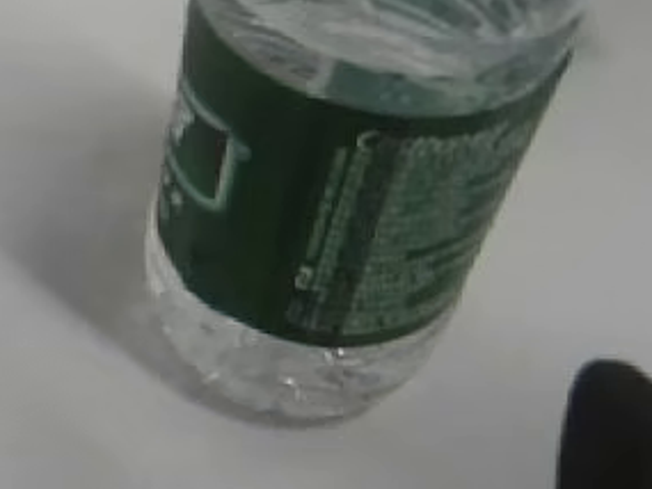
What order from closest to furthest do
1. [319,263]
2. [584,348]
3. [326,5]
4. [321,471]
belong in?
1. [326,5]
2. [319,263]
3. [321,471]
4. [584,348]

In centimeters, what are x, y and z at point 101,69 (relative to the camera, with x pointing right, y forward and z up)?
(-5.3, 26.2, 4.1)

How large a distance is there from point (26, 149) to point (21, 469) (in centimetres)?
7.7

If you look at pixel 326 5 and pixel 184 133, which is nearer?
pixel 326 5

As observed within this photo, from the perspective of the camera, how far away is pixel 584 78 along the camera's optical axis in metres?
0.296

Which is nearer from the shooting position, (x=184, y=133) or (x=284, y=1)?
(x=284, y=1)

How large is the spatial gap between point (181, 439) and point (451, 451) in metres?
0.048

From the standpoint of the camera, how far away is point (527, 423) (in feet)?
0.714

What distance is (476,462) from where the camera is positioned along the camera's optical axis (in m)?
0.209

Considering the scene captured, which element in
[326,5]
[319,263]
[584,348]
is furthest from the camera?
[584,348]

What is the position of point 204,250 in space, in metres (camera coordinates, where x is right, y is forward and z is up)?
(-0.019, 0.180, -0.001)

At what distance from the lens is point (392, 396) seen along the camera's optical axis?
0.707 ft

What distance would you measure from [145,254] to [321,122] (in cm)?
6.6

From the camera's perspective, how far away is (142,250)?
0.227 m

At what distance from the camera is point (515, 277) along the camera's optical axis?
0.243 metres

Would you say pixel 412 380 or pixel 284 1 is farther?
pixel 412 380

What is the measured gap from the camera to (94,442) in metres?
0.196

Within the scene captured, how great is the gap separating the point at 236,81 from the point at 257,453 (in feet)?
0.242

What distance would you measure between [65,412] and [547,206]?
12.0 cm

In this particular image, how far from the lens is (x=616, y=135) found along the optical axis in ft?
0.926

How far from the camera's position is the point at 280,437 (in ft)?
0.669

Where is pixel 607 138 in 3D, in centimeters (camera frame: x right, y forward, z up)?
(6.8, 28.1, 2.6)

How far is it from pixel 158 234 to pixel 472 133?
2.48 inches
